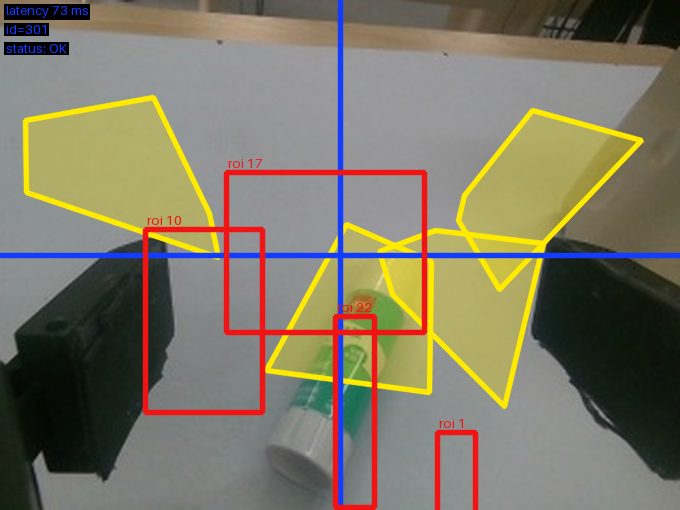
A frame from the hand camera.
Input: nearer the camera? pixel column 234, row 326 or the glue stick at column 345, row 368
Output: glue stick at column 345, row 368
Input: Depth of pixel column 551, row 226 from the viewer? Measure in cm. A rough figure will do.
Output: 28
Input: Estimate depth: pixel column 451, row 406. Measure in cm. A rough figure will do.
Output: 19
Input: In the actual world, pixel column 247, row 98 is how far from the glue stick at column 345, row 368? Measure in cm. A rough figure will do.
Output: 21
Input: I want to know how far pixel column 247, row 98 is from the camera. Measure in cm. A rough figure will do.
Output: 30
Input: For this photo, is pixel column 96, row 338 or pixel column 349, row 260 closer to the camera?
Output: pixel column 96, row 338
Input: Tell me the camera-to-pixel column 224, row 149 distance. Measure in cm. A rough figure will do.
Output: 26
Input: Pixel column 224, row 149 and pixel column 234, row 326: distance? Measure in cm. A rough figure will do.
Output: 12
